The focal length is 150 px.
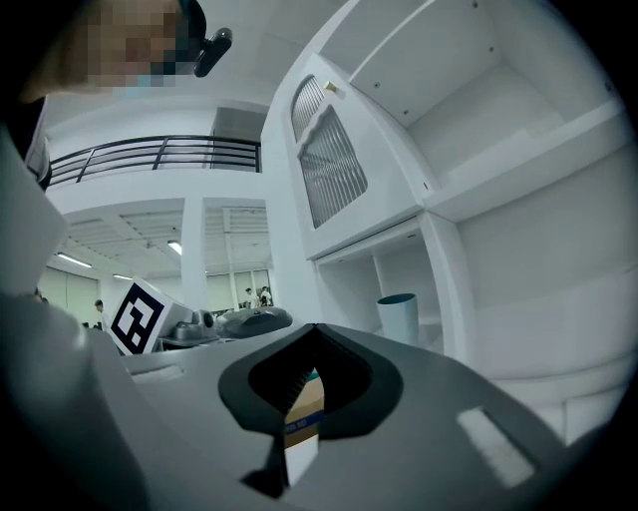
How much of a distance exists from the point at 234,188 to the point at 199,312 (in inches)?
74.88

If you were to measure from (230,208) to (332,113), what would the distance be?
6.366ft

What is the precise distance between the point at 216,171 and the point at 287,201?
1.237 meters

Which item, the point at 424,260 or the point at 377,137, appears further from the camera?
the point at 424,260

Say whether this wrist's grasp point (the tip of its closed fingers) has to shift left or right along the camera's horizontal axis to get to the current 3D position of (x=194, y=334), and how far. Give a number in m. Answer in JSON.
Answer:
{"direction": "left", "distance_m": 0.112}

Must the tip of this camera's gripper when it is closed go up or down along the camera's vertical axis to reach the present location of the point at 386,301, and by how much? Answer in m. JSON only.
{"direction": "down", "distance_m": 0.047}

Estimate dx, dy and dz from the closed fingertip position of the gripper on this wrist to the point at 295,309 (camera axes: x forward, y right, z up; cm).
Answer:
(106.7, -18.5, -39.9)

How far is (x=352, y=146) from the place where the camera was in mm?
228

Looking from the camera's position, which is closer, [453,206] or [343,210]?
[453,206]

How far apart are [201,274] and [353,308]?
1.498 meters

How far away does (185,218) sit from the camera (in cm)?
124.3

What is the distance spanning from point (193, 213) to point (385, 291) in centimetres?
183.9

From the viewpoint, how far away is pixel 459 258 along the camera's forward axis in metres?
0.202

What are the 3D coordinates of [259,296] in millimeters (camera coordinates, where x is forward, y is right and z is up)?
(5224, -2186, -1572)

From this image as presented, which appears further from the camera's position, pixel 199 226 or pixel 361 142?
pixel 199 226

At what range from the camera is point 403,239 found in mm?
238

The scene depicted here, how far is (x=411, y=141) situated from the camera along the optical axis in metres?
0.288

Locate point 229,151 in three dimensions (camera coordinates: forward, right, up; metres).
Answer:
(1.862, -1.379, 1.587)

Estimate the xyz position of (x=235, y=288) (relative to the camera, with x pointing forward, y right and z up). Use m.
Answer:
(4.858, -2.940, -1.226)

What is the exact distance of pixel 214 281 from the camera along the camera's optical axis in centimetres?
460.5

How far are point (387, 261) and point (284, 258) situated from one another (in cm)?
98.0

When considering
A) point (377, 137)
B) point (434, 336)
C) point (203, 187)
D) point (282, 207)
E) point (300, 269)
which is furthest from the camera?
point (203, 187)

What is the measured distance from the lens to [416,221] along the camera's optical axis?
173 millimetres

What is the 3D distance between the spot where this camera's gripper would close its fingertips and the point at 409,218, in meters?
0.176

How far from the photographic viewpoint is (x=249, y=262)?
451.6cm

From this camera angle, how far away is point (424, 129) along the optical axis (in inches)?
11.38

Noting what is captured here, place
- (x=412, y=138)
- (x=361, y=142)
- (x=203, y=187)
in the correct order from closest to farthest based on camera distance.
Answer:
1. (x=361, y=142)
2. (x=412, y=138)
3. (x=203, y=187)
